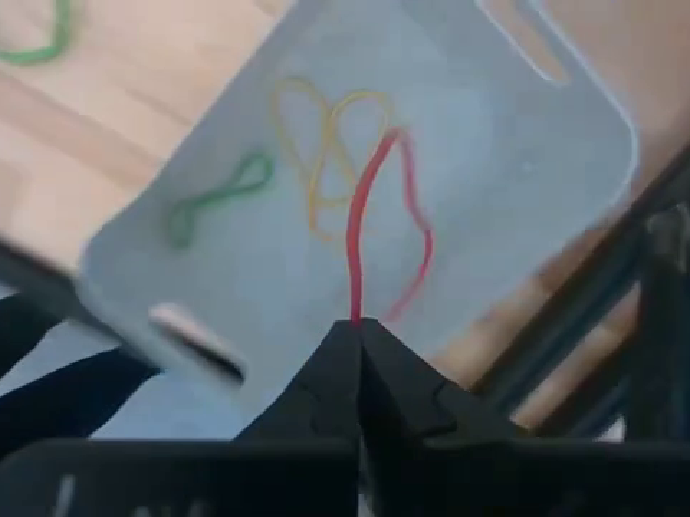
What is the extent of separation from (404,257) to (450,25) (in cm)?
12.0

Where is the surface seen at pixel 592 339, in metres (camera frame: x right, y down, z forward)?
(0.149, 0.049, 0.295)

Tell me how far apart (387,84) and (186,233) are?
0.135m

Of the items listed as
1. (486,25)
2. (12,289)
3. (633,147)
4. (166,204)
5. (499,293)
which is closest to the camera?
(633,147)

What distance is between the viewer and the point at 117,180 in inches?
9.89

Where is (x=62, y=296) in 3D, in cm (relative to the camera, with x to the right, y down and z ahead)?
(-17.6, 2.4, 27.6)

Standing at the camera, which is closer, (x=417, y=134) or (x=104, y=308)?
(x=104, y=308)

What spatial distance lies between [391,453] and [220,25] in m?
0.216

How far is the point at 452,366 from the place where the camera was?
30.4 cm

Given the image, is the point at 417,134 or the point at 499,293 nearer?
the point at 499,293

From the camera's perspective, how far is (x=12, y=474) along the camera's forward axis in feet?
0.104

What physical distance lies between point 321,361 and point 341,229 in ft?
0.628

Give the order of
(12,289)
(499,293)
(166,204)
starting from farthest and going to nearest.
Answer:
(12,289), (166,204), (499,293)

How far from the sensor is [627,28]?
0.227m

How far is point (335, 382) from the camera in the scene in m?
0.068

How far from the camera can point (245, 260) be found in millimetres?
269

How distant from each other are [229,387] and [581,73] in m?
0.195

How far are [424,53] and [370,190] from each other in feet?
0.236

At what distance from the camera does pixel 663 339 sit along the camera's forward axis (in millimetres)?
204

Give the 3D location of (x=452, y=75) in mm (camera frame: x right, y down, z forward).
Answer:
(52, -90, 232)

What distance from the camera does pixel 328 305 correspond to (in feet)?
0.925

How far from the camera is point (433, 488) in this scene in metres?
0.060

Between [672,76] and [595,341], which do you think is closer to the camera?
[672,76]
